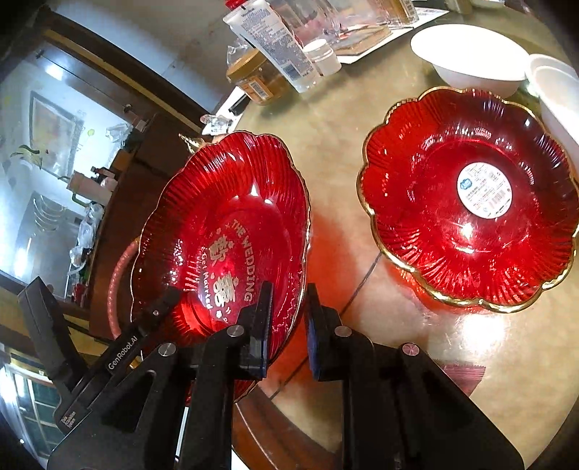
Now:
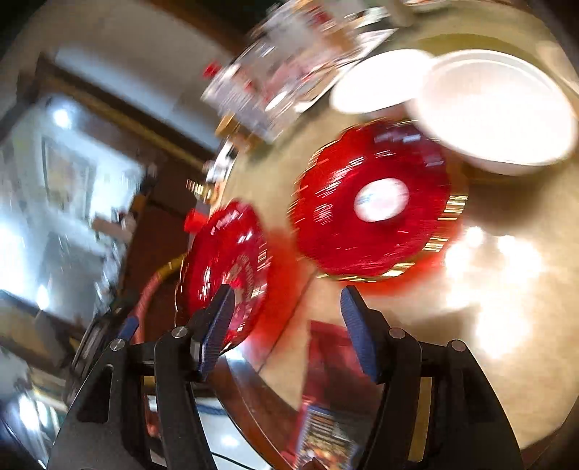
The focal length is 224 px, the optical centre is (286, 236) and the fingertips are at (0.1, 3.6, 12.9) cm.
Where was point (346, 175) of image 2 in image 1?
[436, 144]
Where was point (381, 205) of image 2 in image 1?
[489, 199]
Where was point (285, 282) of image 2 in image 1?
[320, 280]
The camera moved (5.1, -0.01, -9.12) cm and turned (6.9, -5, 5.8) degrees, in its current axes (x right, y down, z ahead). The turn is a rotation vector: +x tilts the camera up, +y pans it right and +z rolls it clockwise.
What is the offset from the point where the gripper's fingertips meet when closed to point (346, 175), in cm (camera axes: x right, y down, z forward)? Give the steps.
Same point in image 1: (436, 144)
Lens distortion: too large to triangulate
Depth ≈ 21.0 cm
Right of the camera ≈ 5.9 cm
Down from the camera ≈ -6.0 cm
From the fingertips = (right, down, depth) − fingertips = (5.9, -6.0, 21.0) − (0.1, 3.6, 12.9) = (5.8, -9.6, 8.1) cm
Between the fingers? no
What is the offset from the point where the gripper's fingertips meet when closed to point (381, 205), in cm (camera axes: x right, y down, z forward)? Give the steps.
Same point in image 1: (489, 199)
Lens distortion: too large to triangulate
Depth ≈ 17.8 cm
Right of the camera ≈ 8.1 cm
Down from the camera ≈ -2.6 cm
From the fingertips = (right, down, depth) − fingertips = (8.1, -2.6, 17.8) − (0.1, 3.6, 12.9) = (8.0, -6.2, 4.9) cm
Between the fingers? no
